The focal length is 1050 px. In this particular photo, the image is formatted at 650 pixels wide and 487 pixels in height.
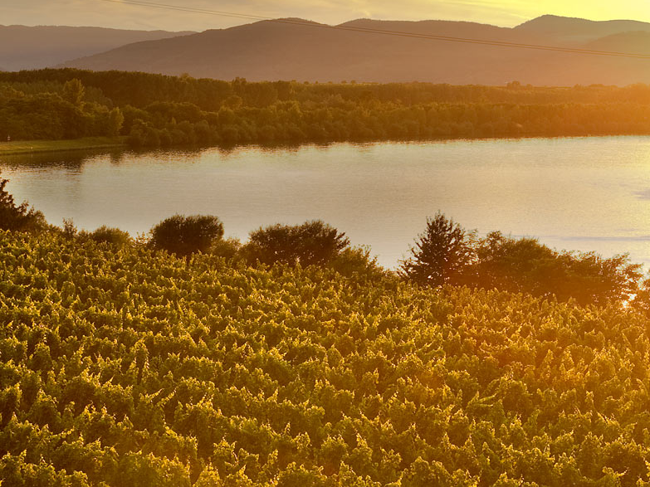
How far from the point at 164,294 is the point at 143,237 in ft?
91.4

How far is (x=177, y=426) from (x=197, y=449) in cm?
210

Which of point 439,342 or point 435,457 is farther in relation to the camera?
point 439,342

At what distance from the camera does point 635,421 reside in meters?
28.6

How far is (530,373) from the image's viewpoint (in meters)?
33.3

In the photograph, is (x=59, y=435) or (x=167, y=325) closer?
(x=59, y=435)

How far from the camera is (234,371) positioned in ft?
115

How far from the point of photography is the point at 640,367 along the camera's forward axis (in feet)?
113

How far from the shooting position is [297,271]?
177ft

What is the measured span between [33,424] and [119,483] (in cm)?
409

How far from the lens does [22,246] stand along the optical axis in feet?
196

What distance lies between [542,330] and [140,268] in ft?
77.1

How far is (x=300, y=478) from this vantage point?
80.5 ft

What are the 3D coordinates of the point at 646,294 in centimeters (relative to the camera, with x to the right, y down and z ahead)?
(1723, 279, 5486)

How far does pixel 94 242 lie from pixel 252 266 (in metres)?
9.76

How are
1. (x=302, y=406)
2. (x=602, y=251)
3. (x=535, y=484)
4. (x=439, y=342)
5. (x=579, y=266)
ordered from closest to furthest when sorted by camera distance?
(x=535, y=484), (x=302, y=406), (x=439, y=342), (x=579, y=266), (x=602, y=251)

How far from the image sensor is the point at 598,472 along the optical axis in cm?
2564

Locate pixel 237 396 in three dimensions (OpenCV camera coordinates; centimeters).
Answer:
(-240, 439, 3101)

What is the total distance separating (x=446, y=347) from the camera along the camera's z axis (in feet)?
125

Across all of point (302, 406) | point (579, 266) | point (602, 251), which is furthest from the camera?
point (602, 251)

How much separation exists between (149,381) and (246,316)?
1052 cm

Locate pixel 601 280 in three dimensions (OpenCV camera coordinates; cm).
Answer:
(1511, 202, 5632)
